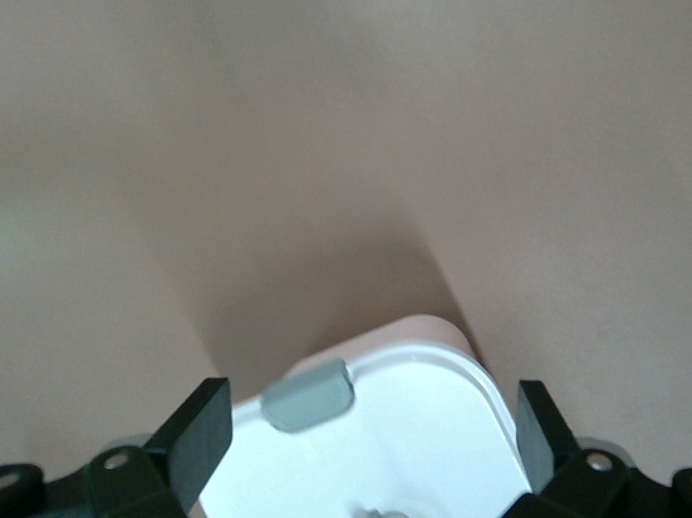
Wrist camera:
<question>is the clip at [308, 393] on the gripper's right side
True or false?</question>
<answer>False</answer>
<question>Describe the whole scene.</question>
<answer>A white container with rounded corners and a grey clip on its edge sits at the bottom of the view, between two black gripper jaws. Behind it is a plain beige surface, with a soft shadow spreading out from the container.</answer>
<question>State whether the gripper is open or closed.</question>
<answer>The gripper is open, with its two jaws spread well apart.</answer>
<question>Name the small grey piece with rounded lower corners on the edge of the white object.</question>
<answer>A clip or latch</answer>
